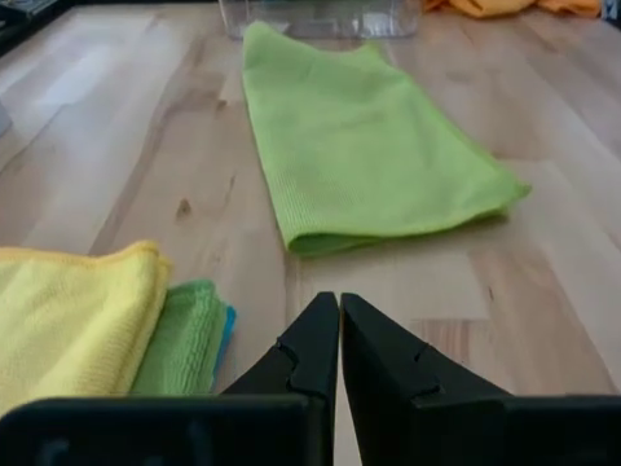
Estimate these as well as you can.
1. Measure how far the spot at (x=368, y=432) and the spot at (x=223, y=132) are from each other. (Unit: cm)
25.7 cm
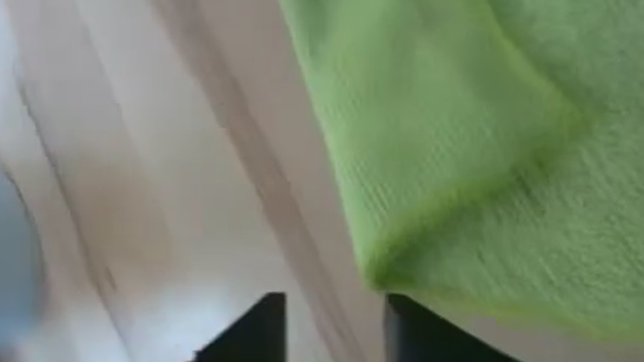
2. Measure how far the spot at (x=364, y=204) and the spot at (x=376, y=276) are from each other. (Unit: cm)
2.1 cm
